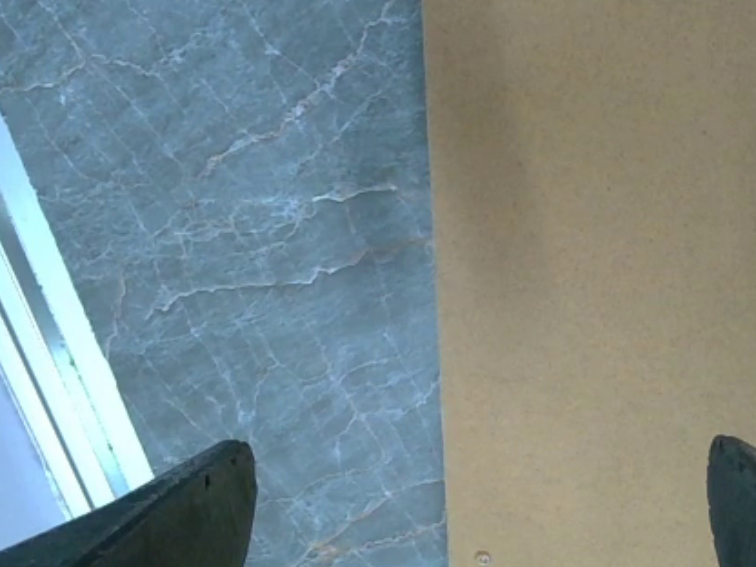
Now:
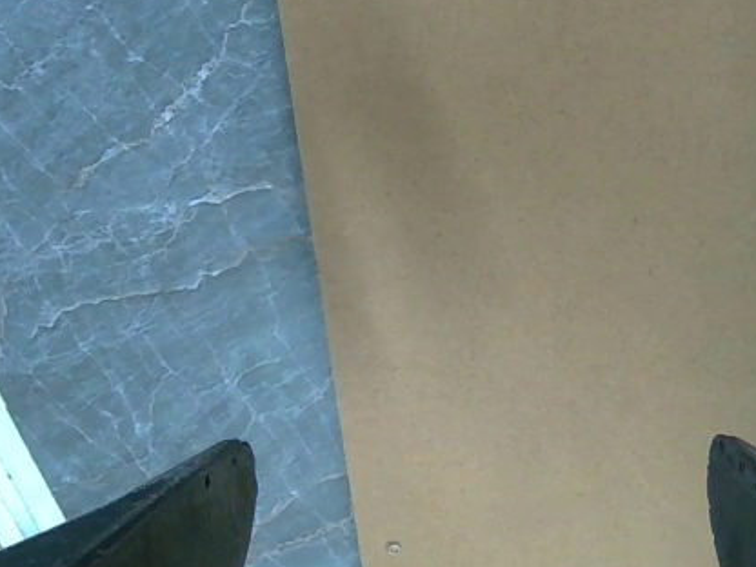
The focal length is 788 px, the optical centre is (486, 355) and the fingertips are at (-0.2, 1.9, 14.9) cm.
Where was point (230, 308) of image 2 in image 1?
[342, 306]
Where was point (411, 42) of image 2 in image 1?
[554, 51]
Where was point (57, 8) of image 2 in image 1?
out of view
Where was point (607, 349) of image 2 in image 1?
[725, 379]
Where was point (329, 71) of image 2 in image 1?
[467, 76]
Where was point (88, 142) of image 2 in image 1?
[218, 132]
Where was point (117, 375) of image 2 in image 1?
[225, 363]
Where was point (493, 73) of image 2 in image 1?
[636, 88]
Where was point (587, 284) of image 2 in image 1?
[711, 312]
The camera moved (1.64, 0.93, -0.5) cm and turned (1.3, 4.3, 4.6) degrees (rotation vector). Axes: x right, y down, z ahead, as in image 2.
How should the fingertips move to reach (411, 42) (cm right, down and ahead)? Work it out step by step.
Match in image 1: (554, 51)
Lens distortion: small
Without the rotation = (554, 51) rotated by (-1.3, -4.3, -4.6) degrees = (471, 70)
Disparity in x = 471 − 411 = 60 px
Pixels from centre = 471 − 486 = -15 px
Depth = (focal length × move right − pixels from centre × move ahead) ÷ disparity = (788 × 1.64 − (-15) × (-0.5)) ÷ 60 = (1292.32 − 7.5) ÷ 60 = 1284.82 ÷ 60 = 21.4 cm
Right of the camera = (x − centre x) × depth ÷ focal length = (411 − 486) × 21.4 ÷ 788 = -2.0 cm
Down from the camera = (y − centre y) × depth ÷ focal length = (42 − 355) × 21.4 ÷ 788 = -8.5 cm
From the fingertips = (right, down, depth) − fingertips = (-2.0, -8.5, 21.4) − (-0.2, 1.9, 14.9) = (-1.8, -10.4, 6.5) cm
Would the fingertips close on that exact spot? no
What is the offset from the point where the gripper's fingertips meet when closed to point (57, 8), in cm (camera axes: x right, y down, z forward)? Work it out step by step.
Match in image 1: out of view, so can't triangulate
Estimated depth ≈ 21.1 cm
Right of the camera ≈ -11.6 cm
Down from the camera ≈ -9.4 cm
From the fingertips = (right, down, depth) − fingertips = (-11.6, -9.4, 21.1) − (-0.2, 1.9, 14.9) = (-11.4, -11.3, 6.2) cm
Would the fingertips close on that exact spot? no
